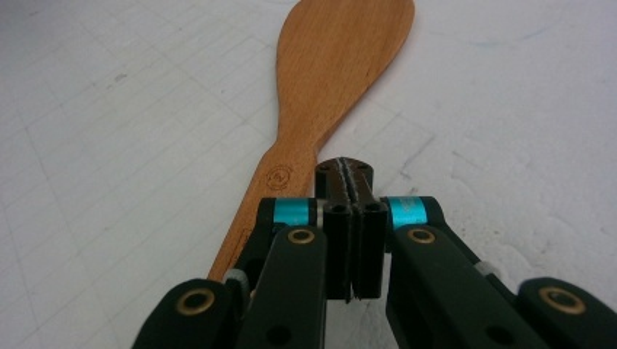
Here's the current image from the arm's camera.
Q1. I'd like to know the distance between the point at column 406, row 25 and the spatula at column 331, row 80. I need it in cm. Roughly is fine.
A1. 5 centimetres

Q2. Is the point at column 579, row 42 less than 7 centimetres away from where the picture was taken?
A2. Nope

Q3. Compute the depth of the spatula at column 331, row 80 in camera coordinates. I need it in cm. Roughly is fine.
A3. 16 centimetres

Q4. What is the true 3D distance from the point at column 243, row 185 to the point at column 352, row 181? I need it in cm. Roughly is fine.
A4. 7 centimetres

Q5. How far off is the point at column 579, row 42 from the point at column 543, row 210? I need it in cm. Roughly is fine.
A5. 10 centimetres

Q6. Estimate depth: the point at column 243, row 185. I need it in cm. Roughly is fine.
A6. 14 centimetres

